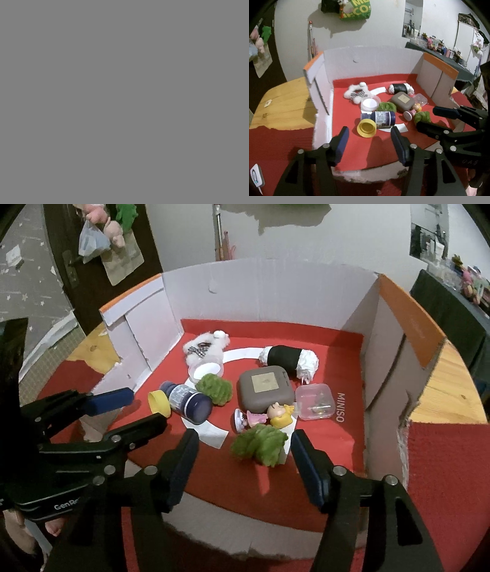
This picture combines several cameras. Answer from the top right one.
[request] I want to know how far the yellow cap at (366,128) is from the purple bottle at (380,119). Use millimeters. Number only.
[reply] 26
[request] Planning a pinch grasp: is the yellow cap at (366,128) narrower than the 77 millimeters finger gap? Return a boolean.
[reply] true
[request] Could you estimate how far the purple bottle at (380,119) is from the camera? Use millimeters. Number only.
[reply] 148
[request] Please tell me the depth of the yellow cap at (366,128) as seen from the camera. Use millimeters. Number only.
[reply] 148
